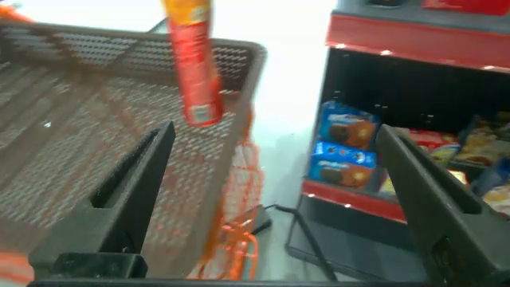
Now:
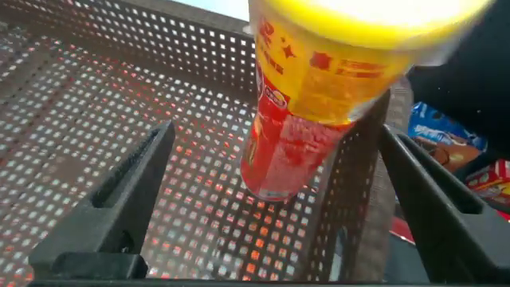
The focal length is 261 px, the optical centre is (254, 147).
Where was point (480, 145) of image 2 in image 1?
[374, 119]
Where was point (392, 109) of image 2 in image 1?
[255, 60]
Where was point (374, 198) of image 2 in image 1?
[242, 96]
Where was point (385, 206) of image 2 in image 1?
[247, 97]
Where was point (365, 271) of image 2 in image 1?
[235, 124]
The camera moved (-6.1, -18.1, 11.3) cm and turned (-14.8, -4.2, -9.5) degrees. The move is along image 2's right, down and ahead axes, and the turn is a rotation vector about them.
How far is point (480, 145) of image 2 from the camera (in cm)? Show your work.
Same point in image 1: (374, 119)
Lens distortion: small
Without the rotation = (374, 119) rotated by (14.8, 4.2, 9.5) degrees = (415, 70)
Disparity in y = 70 − 145 = -75 px
Pixels from centre = 70 − 147 = -77 px
Depth = (focal length × move down − pixels from centre × move ahead) / disparity = (261 × (-18.1) − (-77) × 11.3) / (-75) = (-4724.1 − (-870.1)) / (-75) = -3854 / (-75) = 51.4 cm
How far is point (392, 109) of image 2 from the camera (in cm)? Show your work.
Same point in image 1: (255, 60)
Lens distortion: small
Without the rotation = (255, 60) rotated by (14.8, 4.2, 9.5) degrees = (298, -21)
Disparity in y = -21 − 109 = -130 px
Pixels from centre = -21 − 147 = -168 px
Depth = (focal length × move down − pixels from centre × move ahead) / disparity = (261 × (-18.1) − (-168) × 11.3) / (-130) = (-4724.1 − (-1898.4)) / (-130) = -2825.7 / (-130) = 21.7 cm
